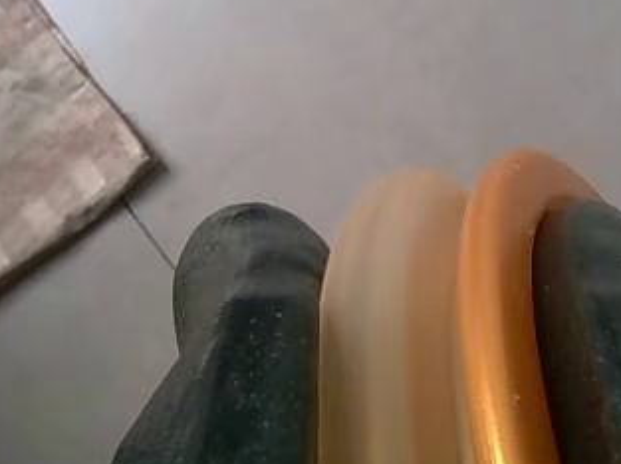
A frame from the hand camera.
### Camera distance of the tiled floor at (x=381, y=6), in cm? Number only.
64.9

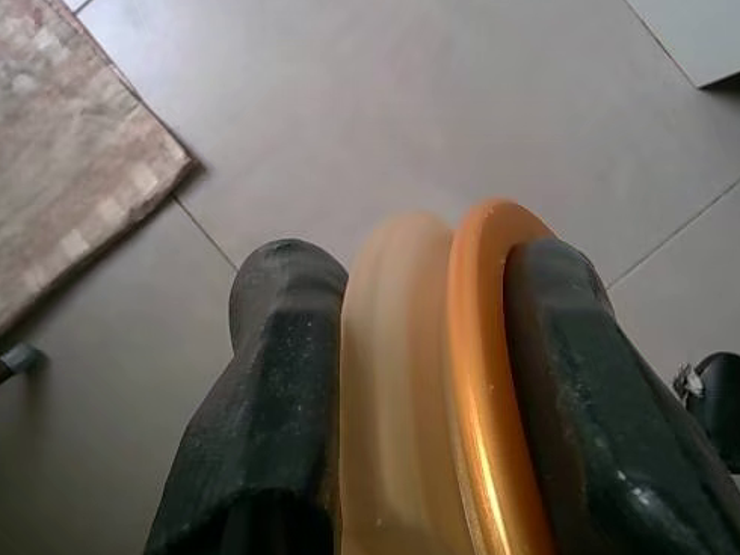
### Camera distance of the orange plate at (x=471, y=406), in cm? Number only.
6.9

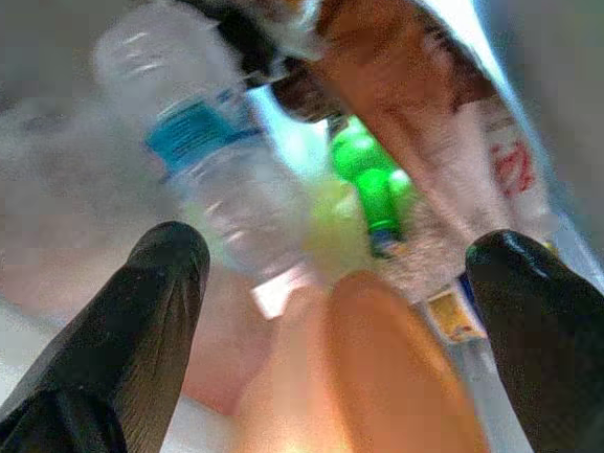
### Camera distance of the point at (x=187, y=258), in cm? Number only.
8.7

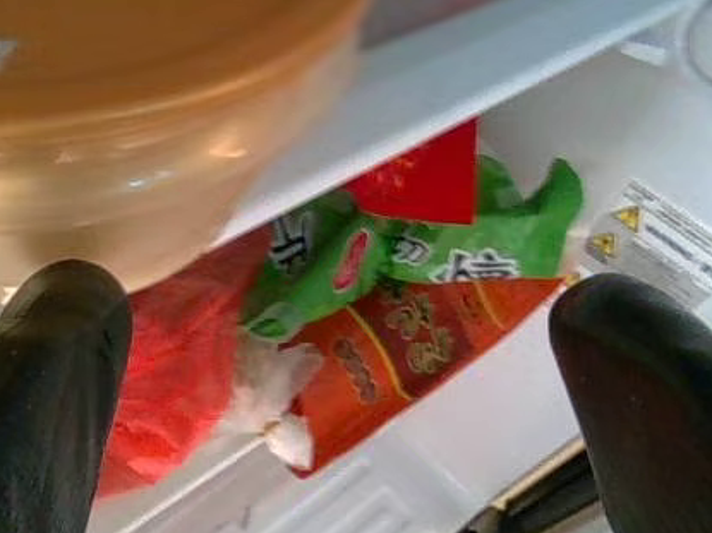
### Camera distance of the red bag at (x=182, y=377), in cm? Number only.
26.8

